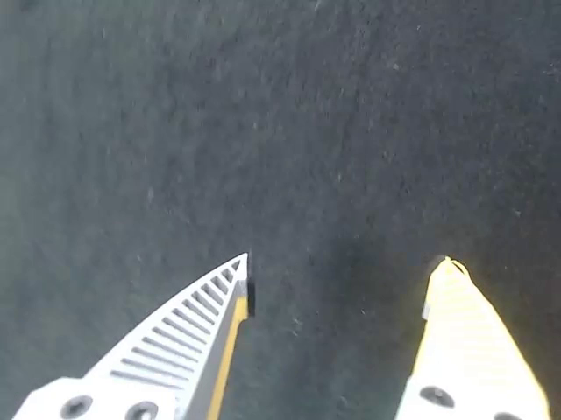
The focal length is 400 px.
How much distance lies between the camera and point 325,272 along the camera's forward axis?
0.18m

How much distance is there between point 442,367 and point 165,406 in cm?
5.5

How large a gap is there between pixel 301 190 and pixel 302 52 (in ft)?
0.22

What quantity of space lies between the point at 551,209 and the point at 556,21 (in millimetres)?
89

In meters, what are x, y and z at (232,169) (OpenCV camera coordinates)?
(-0.018, -0.017, 0.190)

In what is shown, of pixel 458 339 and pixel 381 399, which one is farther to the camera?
pixel 381 399

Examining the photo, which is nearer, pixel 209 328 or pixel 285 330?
pixel 209 328

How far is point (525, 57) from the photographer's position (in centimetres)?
18.2

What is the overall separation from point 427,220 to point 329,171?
0.158 feet

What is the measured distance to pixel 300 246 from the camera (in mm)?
180

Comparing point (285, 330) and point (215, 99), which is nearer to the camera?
point (285, 330)

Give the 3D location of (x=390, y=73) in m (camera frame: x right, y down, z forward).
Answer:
(0.056, -0.062, 0.189)

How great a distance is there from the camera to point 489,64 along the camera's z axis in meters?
0.18

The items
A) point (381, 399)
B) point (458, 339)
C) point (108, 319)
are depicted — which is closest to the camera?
point (458, 339)

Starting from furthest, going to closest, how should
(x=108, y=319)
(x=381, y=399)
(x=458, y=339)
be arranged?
(x=108, y=319), (x=381, y=399), (x=458, y=339)

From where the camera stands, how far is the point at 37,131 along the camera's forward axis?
20.5 cm

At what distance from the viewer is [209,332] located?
0.316 feet

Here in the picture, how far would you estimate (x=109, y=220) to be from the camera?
0.19 m

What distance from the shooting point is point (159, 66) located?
20.2 cm

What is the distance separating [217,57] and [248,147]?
0.05 meters

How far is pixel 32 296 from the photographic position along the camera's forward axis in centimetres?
19.4

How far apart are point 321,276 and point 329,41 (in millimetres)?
113

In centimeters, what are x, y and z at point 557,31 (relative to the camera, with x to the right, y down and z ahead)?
(13.2, -8.0, 18.2)
